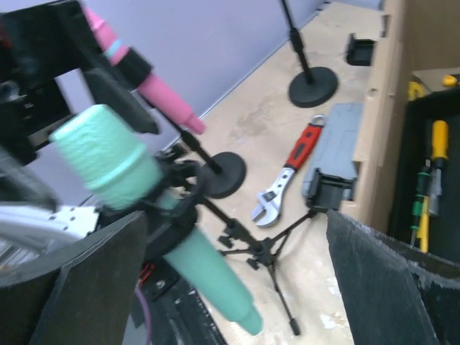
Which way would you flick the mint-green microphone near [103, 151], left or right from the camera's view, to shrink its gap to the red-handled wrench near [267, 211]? right
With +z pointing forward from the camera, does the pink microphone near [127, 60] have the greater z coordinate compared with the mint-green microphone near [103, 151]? yes
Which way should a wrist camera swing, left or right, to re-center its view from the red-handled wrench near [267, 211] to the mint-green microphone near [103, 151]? left
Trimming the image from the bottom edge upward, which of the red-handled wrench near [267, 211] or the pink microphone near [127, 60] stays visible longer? the pink microphone
